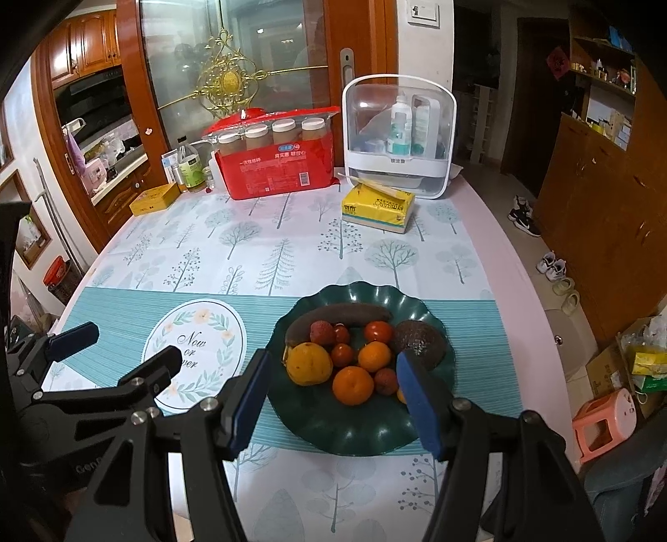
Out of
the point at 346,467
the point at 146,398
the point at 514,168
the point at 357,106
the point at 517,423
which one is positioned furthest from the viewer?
the point at 514,168

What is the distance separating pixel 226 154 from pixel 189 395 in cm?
51.4

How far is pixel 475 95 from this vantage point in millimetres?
1905

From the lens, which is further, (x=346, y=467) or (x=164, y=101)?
(x=164, y=101)

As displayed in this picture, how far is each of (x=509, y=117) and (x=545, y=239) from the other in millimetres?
1722

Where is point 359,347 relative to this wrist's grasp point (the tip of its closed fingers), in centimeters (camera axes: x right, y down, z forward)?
(3.1, 4.2, 18.9)

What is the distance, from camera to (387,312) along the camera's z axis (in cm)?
34.6

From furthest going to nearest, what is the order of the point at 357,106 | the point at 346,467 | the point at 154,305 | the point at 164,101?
the point at 164,101
the point at 357,106
the point at 154,305
the point at 346,467

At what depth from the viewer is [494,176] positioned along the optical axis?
2.258 metres

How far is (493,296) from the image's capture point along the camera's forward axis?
37.2cm

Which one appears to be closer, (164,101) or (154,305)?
(154,305)

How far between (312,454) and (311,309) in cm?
19.5

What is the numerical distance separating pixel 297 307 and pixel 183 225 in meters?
0.453

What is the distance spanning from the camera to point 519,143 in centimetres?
207.8

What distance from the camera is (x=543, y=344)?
0.300m

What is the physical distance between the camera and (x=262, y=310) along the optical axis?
386 mm

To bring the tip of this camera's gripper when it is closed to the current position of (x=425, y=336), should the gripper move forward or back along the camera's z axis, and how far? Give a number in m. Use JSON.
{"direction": "forward", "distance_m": 0.145}

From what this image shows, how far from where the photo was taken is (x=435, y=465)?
0.730 feet

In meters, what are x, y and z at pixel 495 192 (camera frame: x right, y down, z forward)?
(1.559, -0.912, 2.000)

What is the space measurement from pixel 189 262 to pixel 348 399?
0.426 meters

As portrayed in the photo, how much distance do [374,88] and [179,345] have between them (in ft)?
2.092

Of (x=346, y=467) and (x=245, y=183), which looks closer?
(x=346, y=467)

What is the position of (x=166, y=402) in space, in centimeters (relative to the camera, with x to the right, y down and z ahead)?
(-24.4, 16.9, 28.3)

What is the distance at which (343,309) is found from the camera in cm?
33.6

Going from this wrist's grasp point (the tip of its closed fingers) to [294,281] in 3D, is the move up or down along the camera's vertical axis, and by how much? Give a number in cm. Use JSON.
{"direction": "up", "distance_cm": 4.5}

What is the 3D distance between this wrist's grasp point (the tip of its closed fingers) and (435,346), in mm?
184

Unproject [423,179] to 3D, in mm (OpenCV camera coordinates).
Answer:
(214, -258, 546)
